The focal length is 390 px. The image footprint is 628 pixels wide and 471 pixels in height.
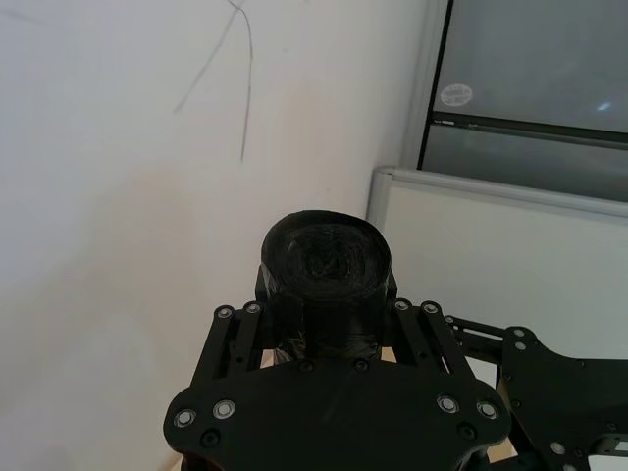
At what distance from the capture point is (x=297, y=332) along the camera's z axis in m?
0.14

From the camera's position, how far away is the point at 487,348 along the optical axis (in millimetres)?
218

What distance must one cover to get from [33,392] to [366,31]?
49.0cm

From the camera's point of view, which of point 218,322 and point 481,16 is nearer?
point 218,322

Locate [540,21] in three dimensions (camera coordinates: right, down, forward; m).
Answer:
(0.553, -0.526, 0.931)

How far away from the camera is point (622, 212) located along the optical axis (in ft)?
2.12

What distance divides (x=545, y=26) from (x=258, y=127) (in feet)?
3.18

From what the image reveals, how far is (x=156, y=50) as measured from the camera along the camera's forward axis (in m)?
0.20

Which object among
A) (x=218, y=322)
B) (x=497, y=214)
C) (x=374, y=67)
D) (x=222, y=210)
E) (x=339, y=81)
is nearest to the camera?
(x=218, y=322)

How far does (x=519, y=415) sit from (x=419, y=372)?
4.26 inches

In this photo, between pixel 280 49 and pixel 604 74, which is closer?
pixel 280 49

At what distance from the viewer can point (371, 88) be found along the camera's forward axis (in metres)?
0.57

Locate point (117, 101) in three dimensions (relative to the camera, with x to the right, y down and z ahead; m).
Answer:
(-0.095, -0.066, 0.187)

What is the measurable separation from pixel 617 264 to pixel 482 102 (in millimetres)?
542

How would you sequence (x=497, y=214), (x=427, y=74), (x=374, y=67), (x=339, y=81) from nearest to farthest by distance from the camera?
(x=339, y=81) < (x=374, y=67) < (x=497, y=214) < (x=427, y=74)

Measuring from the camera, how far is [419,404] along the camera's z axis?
10.7cm

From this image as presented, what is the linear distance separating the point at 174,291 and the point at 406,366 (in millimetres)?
205

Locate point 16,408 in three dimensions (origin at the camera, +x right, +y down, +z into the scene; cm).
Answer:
(-14.3, 8.3, 18.5)

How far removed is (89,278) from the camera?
0.21m

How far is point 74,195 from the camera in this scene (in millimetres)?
183

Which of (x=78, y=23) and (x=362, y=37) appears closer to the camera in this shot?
(x=78, y=23)

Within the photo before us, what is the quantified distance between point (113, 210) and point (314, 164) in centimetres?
28.0

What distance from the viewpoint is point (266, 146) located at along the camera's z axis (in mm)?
333
